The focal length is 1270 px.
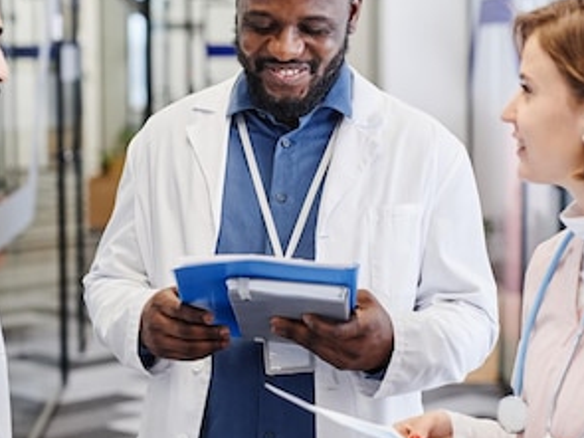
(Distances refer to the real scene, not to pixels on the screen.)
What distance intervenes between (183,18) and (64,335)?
25.5 feet

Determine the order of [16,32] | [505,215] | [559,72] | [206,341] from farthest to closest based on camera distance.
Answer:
[505,215]
[16,32]
[206,341]
[559,72]

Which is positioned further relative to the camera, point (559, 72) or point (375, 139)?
point (375, 139)

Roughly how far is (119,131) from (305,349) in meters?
11.9

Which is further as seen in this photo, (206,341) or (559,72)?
(206,341)

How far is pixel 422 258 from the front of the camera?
1.98m

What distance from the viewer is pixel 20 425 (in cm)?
569

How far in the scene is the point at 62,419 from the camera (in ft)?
21.8

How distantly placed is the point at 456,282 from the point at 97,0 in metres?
11.1

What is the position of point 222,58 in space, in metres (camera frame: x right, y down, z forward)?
(-0.75, -1.74, 13.87)

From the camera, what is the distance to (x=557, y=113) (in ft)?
4.84

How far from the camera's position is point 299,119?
6.57ft

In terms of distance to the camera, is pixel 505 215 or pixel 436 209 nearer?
pixel 436 209

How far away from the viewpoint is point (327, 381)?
193 cm

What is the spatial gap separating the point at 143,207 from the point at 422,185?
454 millimetres

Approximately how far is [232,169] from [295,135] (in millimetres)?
115

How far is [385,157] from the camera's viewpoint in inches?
78.4

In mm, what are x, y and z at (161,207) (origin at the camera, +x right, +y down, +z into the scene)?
(-208, -19, 2024)

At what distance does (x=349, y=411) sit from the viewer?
194 centimetres

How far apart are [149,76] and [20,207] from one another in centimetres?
629

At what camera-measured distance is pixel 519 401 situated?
1.56 metres

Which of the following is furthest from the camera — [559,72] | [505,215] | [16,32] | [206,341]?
[505,215]

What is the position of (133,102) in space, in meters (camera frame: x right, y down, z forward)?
(-1.68, -1.24, 13.53)
